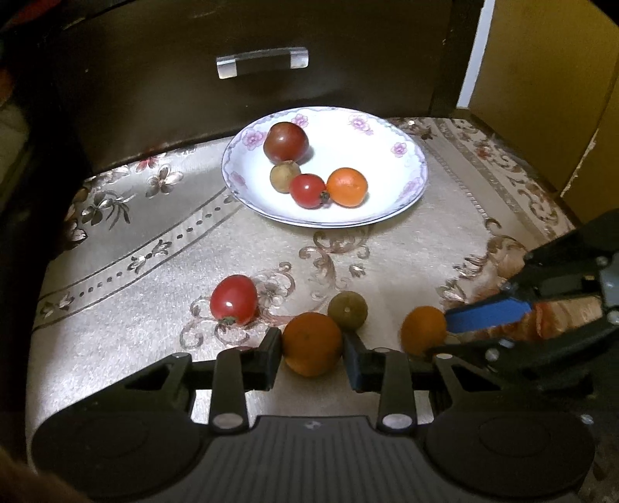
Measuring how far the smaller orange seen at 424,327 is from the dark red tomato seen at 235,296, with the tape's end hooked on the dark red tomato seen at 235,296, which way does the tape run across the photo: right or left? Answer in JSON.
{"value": "right"}
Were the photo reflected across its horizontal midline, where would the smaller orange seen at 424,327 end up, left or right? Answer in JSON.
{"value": "right"}
